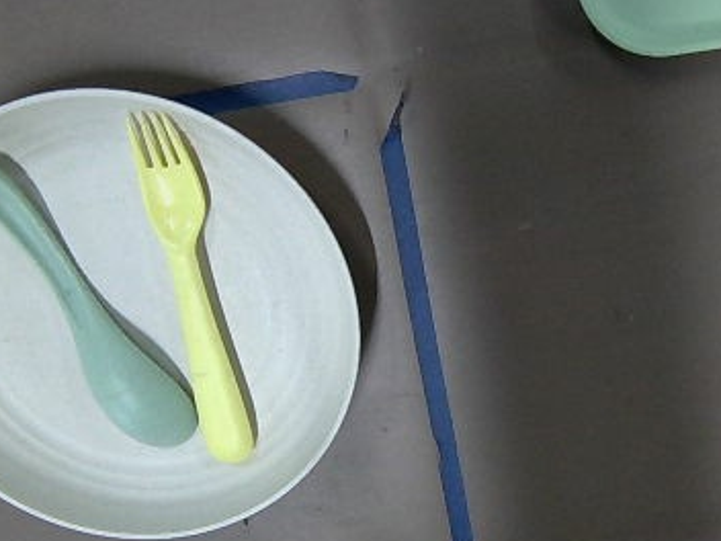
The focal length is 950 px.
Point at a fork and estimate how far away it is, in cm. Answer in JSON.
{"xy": [166, 164], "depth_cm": 39.5}
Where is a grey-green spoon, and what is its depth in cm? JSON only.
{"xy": [134, 390], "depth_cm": 42.6}
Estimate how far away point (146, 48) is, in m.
0.40
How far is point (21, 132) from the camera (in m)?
0.39
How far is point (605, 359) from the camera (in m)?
0.44
